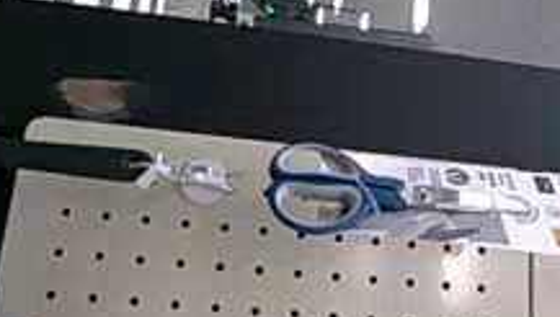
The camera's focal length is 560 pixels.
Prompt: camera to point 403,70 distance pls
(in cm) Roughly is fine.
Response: I'd say 49 cm.

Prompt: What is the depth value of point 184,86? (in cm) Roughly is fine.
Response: I'd estimate 46 cm.

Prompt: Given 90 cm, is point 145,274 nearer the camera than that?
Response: Yes.

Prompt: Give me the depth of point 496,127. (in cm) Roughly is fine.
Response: That's 49 cm.

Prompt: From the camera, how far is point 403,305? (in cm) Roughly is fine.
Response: 43 cm, roughly.

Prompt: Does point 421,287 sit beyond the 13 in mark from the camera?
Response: Yes.

